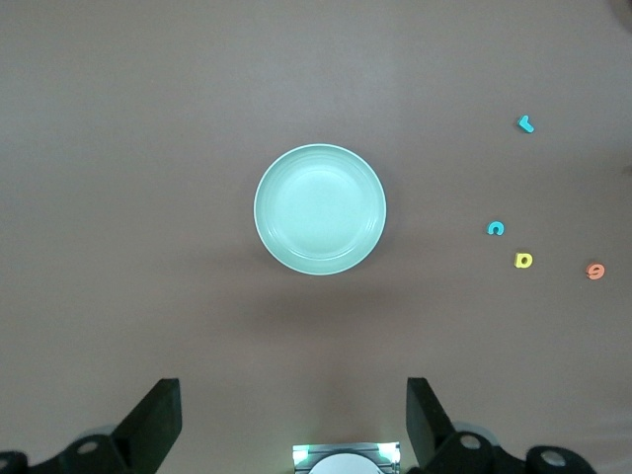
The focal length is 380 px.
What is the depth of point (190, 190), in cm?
58.6
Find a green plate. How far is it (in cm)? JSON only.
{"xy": [319, 197], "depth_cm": 58.2}
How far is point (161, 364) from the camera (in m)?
0.65
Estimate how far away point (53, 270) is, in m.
0.61
